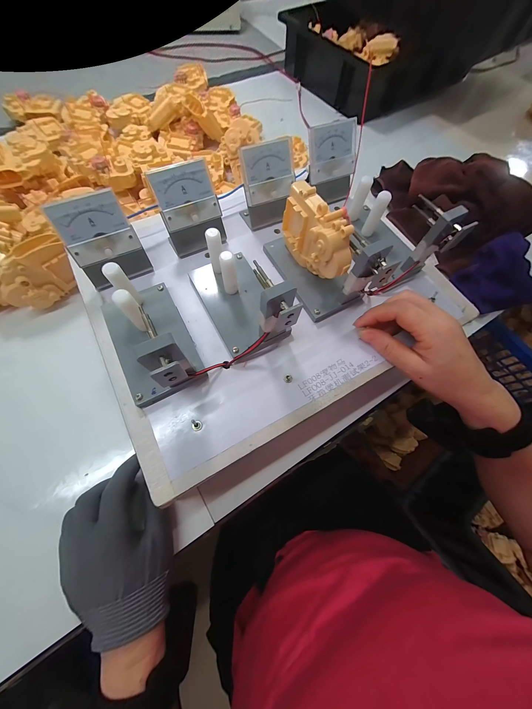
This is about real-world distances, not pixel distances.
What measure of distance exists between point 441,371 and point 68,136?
0.673 m

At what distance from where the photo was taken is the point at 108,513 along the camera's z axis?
211mm

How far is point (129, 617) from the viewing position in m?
0.193

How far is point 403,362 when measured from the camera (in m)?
0.240

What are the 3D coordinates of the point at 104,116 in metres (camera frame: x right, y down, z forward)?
(-0.305, -0.451, 0.456)

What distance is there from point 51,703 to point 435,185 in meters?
1.058

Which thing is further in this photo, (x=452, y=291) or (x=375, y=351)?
(x=452, y=291)

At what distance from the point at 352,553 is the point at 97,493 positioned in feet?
0.923

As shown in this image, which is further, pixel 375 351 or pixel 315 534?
pixel 315 534

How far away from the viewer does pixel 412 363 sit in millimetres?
235

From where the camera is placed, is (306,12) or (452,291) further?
(306,12)

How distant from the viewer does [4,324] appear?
31.5 centimetres

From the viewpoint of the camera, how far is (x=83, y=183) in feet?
1.224

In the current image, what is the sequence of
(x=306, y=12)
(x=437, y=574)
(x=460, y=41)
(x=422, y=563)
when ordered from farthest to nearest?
(x=306, y=12), (x=460, y=41), (x=422, y=563), (x=437, y=574)

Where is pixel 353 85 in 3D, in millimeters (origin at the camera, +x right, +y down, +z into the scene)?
(185, -571, 510)

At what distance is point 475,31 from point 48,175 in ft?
2.654

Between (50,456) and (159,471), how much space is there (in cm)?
49.1

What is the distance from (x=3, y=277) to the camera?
280 mm

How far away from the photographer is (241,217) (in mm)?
325

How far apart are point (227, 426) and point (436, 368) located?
0.202 m

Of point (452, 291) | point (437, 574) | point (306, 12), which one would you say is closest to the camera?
point (437, 574)

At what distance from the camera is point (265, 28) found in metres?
0.689

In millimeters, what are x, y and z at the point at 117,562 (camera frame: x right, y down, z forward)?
(-122, 170, 197)
